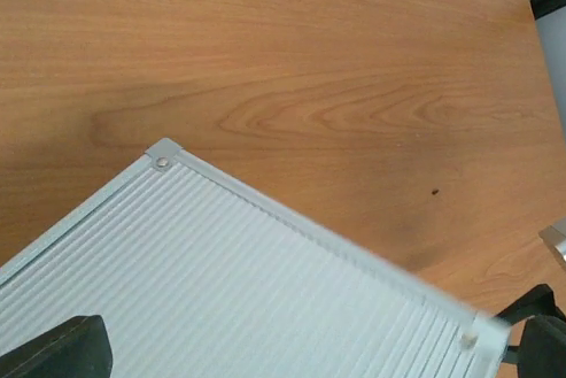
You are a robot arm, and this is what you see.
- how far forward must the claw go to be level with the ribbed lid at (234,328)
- 6.5 cm.
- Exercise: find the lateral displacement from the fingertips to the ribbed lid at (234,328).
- Left 3.1 cm.
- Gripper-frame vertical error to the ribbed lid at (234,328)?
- Down 5.6 cm.
